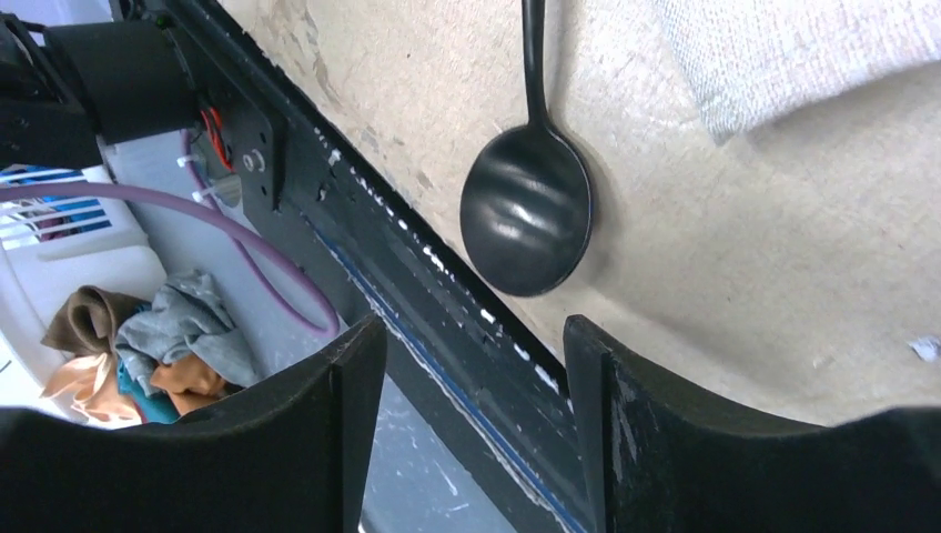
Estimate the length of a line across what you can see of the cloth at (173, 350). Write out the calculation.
Real span ≈ 12.3 cm
Edges: (131, 374), (231, 319)
Span in the image = √((231 - 131)² + (374 - 319)²) = 114 px
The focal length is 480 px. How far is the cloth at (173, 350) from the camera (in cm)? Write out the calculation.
Depth = focal length · real span / span in the image = 480 · 12.3 / 114 = 51.8 cm
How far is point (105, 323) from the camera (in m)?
0.500
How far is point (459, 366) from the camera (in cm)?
23.6
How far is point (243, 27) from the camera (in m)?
0.249
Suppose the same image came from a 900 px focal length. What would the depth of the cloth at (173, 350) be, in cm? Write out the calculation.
Depth = focal length · real span / span in the image = 900 · 12.3 / 114 = 97.1 cm
